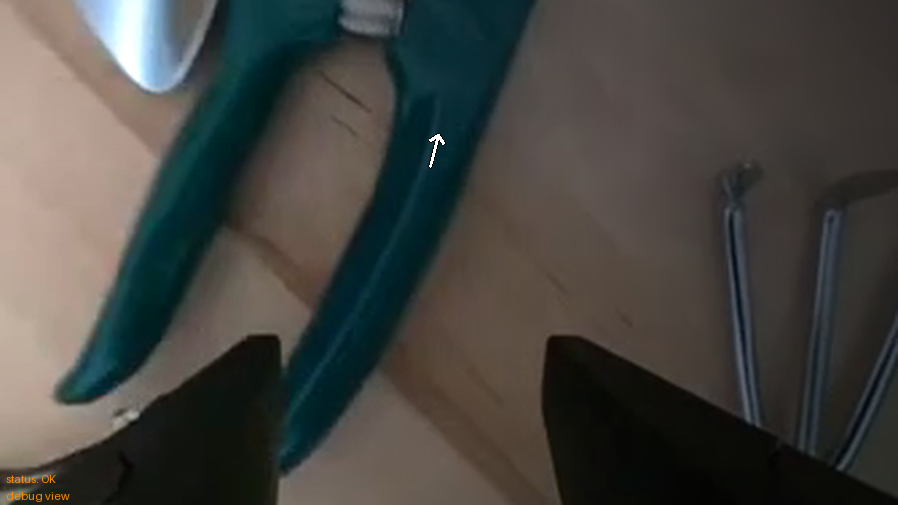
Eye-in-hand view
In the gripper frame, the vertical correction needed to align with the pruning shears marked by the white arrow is 2.3 cm up.
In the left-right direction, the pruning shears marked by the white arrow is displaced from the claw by 0.5 cm right.
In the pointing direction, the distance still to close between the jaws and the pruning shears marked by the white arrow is 3.8 cm.
